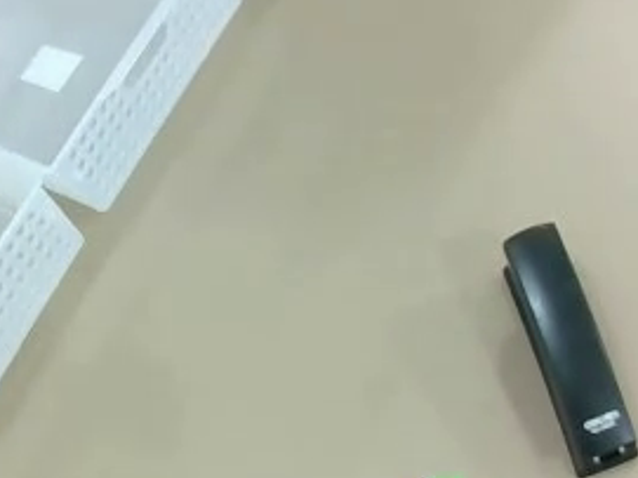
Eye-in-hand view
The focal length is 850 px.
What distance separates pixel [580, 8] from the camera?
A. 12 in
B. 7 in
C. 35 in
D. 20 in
D. 20 in
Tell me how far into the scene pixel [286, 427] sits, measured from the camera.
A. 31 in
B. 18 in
B. 18 in
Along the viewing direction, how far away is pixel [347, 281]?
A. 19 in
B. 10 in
A. 19 in
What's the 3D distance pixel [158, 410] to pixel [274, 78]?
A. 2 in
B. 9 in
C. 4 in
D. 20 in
B. 9 in
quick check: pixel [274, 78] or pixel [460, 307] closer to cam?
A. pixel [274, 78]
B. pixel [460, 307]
B. pixel [460, 307]
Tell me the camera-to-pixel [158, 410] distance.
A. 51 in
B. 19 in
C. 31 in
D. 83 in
B. 19 in
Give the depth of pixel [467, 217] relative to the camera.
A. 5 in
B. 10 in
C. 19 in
C. 19 in
